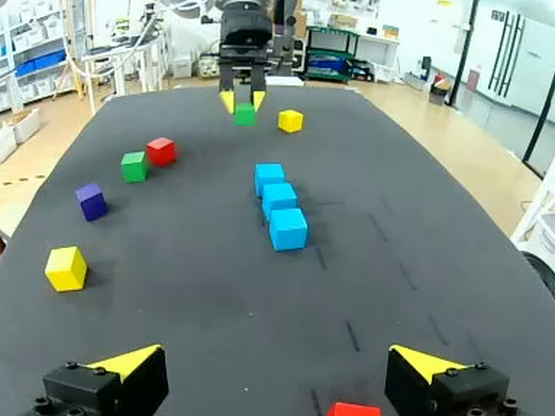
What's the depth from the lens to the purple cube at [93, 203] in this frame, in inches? approximately 11.9 in
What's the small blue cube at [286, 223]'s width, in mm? approximately 36 mm
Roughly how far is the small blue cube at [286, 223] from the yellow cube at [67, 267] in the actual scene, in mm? approximately 211 mm
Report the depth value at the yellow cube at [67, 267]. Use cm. approximately 22.1 cm
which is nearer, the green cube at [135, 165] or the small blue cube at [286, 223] the small blue cube
